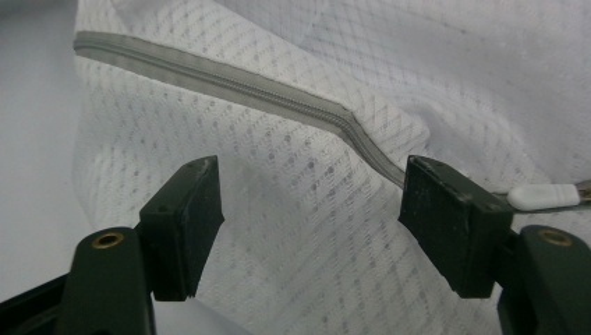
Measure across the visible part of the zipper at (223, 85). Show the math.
True size ≈ 15.6 cm
Opposite edges: (93, 32), (380, 150)
Apparent size = √((380 − 93)² + (150 − 32)²) = 310 px
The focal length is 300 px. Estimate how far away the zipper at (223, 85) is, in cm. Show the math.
Distance = focal length × true size ÷ apparent size = 300 × 15.6 ÷ 310 = 15.1 cm
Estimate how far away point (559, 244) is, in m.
0.063
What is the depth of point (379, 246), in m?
0.110
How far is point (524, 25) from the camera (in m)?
0.149
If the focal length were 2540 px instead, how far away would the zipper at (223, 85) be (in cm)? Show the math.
Distance = focal length × true size ÷ apparent size = 2540 × 15.6 ÷ 310 = 127.8 cm
